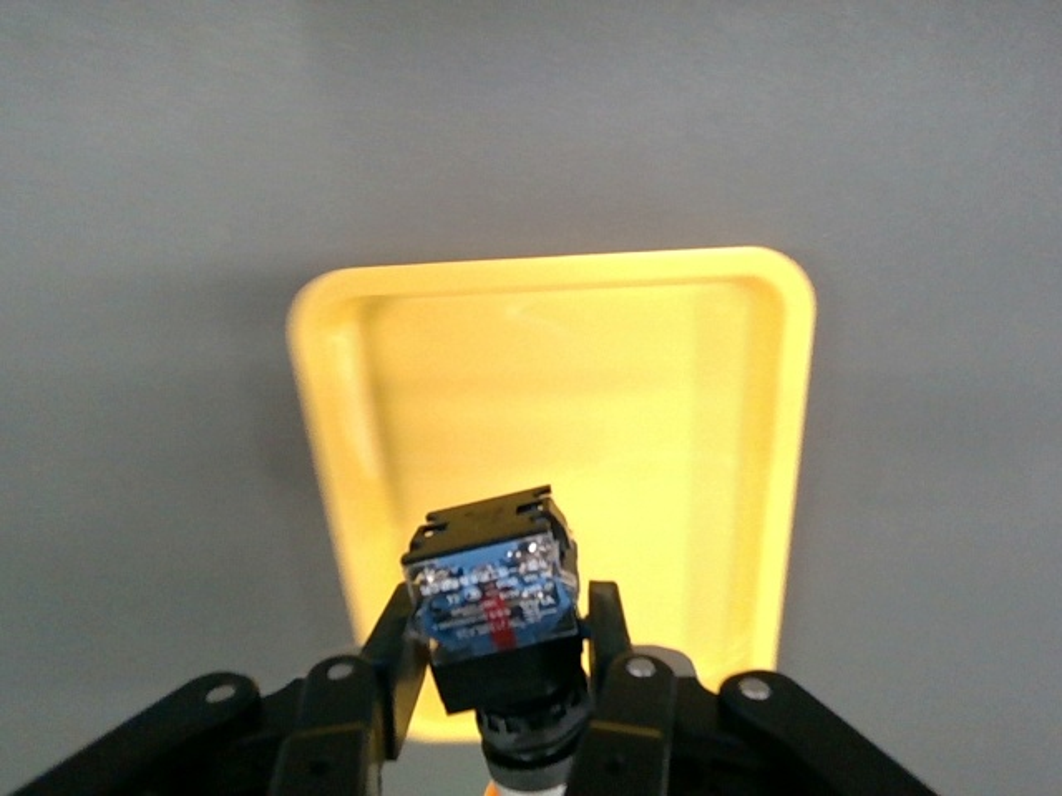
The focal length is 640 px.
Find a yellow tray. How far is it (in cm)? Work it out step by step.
Position in the image: (636, 382)
Edges: (323, 486), (797, 463)
Size in the image = √((797 - 323)² + (486 - 463)²) = 475 px
Real size ≈ 26.4 cm
Depth = focal length · real size / size in the image = 640 · 26.4 / 475 = 35.6 cm
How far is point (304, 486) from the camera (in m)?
0.401
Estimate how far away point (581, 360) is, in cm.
35.9
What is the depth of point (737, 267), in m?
0.312
